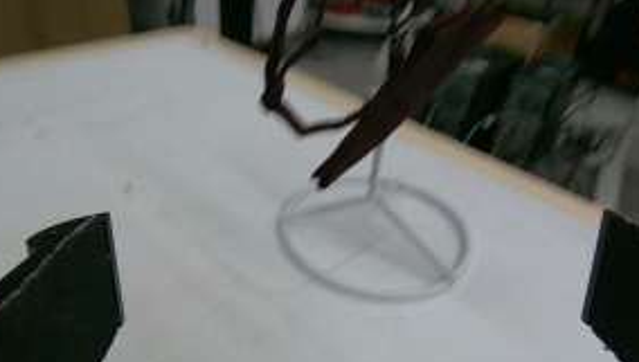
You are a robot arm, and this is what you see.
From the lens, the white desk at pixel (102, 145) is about 42.8 centimeters away.
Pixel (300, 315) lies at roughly 28.2 centimeters from the camera.
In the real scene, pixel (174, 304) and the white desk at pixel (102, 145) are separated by 21.1 centimeters, point to point.
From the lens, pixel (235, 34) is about 150.0 centimeters away.
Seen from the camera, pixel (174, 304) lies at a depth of 28.0 centimeters.
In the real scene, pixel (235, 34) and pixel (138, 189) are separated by 121.7 centimeters, point to point.
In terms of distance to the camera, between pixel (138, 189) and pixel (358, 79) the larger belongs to pixel (358, 79).
